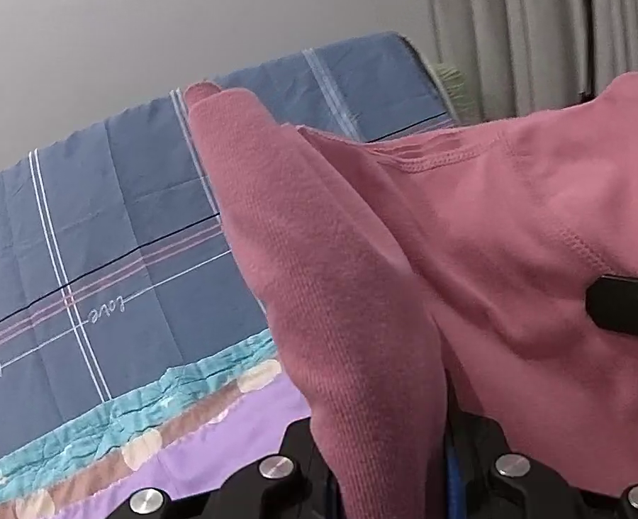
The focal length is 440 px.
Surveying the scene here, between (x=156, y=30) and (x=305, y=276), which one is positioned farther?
(x=156, y=30)

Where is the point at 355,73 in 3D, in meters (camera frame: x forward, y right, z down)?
(0.928, 0.071, -0.423)

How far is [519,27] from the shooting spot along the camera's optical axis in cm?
97.8

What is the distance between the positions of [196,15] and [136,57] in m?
0.17

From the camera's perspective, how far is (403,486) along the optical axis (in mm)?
76

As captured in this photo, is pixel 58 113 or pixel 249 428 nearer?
pixel 249 428

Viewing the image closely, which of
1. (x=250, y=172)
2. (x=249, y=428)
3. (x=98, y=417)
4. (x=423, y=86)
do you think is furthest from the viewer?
(x=423, y=86)

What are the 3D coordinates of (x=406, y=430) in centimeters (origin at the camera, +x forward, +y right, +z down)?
(8.0, 1.6, 3.4)

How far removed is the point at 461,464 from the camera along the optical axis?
78 millimetres

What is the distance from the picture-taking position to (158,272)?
2.320ft

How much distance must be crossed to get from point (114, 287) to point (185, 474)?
35.9cm

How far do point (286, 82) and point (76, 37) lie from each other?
515 mm

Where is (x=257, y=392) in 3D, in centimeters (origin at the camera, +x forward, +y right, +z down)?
(52.2, -8.0, 16.3)

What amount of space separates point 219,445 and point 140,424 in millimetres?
177

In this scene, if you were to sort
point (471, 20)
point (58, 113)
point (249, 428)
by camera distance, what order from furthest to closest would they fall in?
point (471, 20)
point (58, 113)
point (249, 428)

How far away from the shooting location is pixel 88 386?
0.60 meters

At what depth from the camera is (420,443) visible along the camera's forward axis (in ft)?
0.27

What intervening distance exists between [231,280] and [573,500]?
28.08 inches

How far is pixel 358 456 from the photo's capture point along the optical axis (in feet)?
0.25

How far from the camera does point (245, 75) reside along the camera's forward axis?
2.839 ft

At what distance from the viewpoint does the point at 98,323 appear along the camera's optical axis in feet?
2.12

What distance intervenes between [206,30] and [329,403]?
3.464 ft

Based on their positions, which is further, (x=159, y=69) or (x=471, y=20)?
(x=471, y=20)
